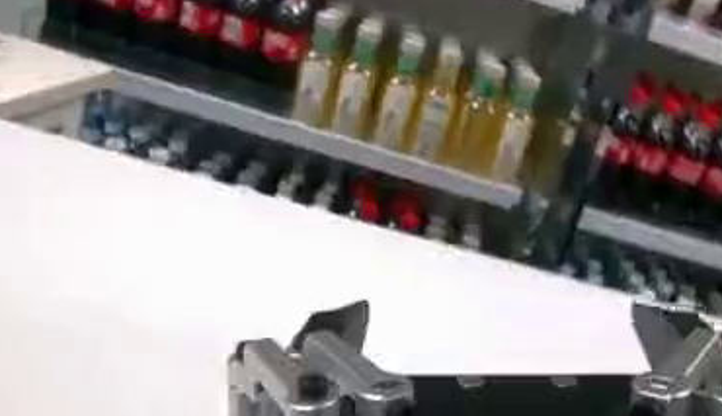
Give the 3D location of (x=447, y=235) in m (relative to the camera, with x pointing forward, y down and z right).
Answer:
(1.257, 0.053, 0.172)

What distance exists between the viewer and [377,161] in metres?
1.12

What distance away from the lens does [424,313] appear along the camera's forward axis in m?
0.50

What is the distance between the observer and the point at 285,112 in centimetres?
113.1

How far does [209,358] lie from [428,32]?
948 millimetres

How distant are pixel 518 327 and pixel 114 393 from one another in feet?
0.99

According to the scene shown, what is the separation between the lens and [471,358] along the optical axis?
0.46 m

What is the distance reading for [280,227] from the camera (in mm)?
577

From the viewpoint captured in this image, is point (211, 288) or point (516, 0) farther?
point (516, 0)

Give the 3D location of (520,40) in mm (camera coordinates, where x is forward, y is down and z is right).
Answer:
(1346, -364, 345)

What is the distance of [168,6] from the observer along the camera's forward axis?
1089 millimetres

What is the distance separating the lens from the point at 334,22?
42.56 inches

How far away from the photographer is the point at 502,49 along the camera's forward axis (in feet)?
4.46

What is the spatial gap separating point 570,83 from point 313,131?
1.435 ft

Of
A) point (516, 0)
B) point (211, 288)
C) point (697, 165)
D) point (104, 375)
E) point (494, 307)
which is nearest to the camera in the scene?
point (104, 375)

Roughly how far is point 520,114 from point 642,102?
0.22m

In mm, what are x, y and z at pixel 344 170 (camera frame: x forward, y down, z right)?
(1315, -76, -28)

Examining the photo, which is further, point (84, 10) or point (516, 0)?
point (516, 0)

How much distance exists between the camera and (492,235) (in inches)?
50.61

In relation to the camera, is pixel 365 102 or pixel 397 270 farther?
pixel 365 102

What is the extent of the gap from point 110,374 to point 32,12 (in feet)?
3.17

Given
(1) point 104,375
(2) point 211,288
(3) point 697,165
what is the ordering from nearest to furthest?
(1) point 104,375 < (2) point 211,288 < (3) point 697,165

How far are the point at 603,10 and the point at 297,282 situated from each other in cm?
71.1
